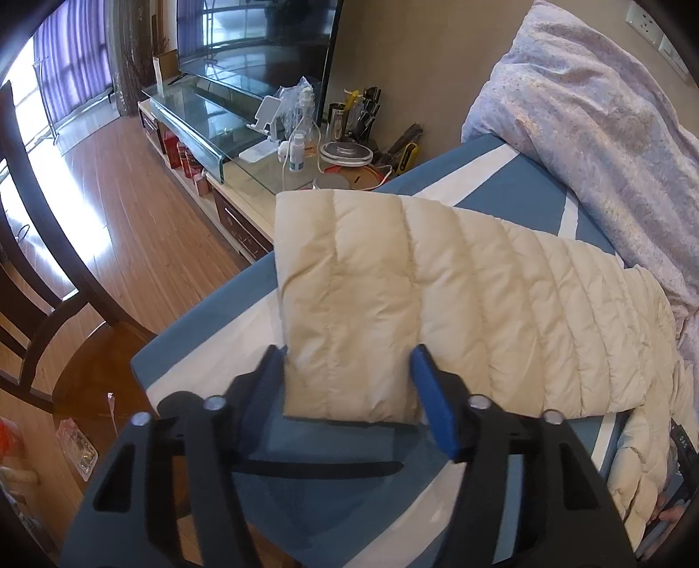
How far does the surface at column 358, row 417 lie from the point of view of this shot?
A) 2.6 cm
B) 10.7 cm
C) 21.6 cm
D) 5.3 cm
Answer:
B) 10.7 cm
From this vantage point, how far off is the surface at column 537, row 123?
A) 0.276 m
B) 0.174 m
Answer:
A) 0.276 m
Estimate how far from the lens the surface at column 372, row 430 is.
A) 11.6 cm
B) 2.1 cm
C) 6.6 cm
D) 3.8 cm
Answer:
A) 11.6 cm
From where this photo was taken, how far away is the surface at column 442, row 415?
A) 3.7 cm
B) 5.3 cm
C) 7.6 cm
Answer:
C) 7.6 cm
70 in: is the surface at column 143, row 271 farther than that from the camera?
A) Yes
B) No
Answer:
B) No
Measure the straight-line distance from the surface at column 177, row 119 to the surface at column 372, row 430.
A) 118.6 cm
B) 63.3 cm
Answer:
A) 118.6 cm
